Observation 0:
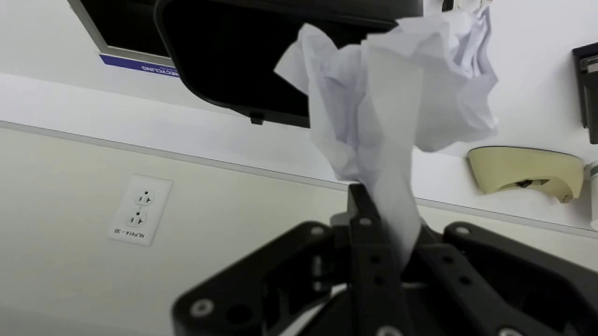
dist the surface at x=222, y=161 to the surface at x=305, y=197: 17.6 cm
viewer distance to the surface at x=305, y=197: 66.8 cm
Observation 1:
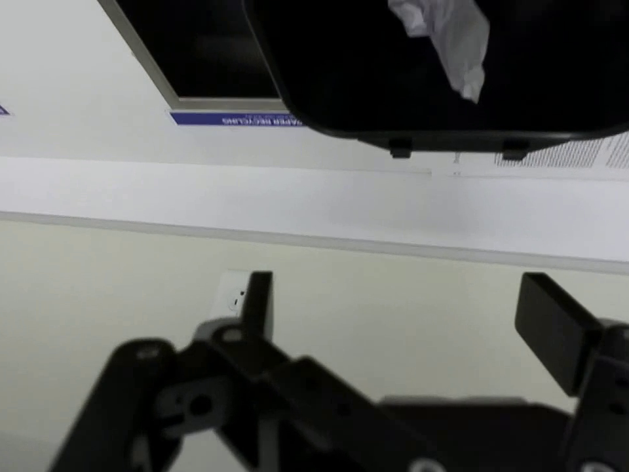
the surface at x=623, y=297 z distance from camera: 56.9 cm
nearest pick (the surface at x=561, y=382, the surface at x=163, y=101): The surface at x=561, y=382
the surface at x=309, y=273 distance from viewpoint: 64.6 cm
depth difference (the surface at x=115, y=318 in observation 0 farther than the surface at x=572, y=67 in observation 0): 13.6 cm
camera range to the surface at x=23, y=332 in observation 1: 69.8 cm
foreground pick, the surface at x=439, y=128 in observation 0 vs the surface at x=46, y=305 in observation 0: The surface at x=439, y=128 in observation 0
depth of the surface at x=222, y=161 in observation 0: 67.0 cm
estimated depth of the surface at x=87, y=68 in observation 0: 61.2 cm
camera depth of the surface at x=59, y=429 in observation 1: 62.3 cm
